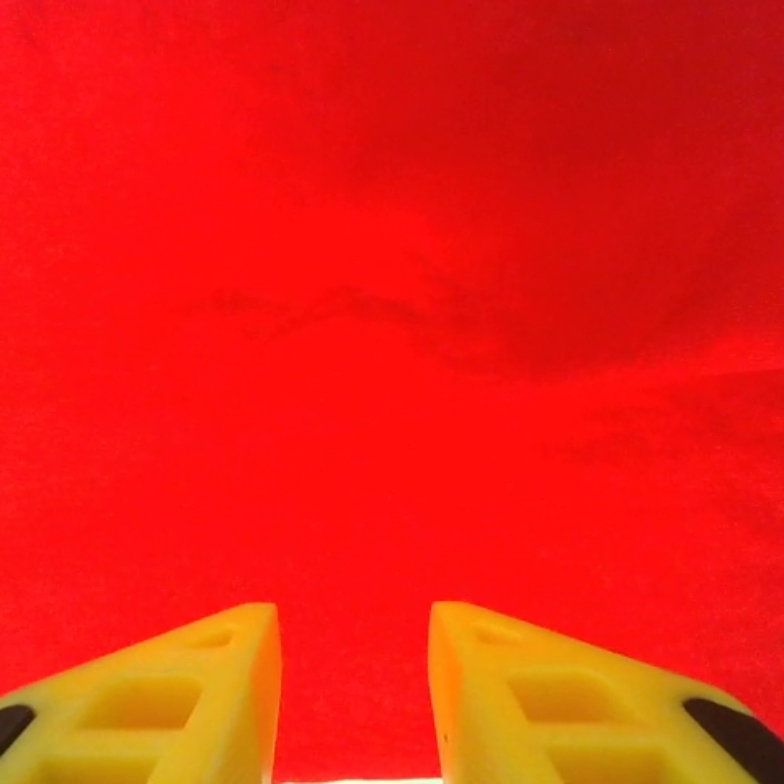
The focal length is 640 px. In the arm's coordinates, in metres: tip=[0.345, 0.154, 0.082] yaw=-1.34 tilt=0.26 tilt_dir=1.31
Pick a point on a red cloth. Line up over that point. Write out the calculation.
Red cloth: pixel (343, 311)
Going straight down, the gripper lands at: (413, 452)
Offset right in the picture: about -0.016 m
Offset up in the picture: about 0.033 m
Picture right, in the arm's axes = (cos(yaw), sin(yaw)) = (cos(-1.34), sin(-1.34)) = (0.229, -0.973)
Picture up, in the arm's axes = (-sin(yaw), cos(yaw)) = (0.973, 0.229)
Move = offset right * picture right + offset up * picture up = -0.016 * (0.229, -0.973) + 0.033 * (0.973, 0.229) = (0.028, 0.023) m
New position = tip + move = (0.345, 0.154) + (0.028, 0.023) = (0.373, 0.177) m
Length of the move = sqrt(0.028^2 + 0.023^2) = 0.036 m
Lined up before the move (within 0.02 m)? 0.036 >= 0.02, so no
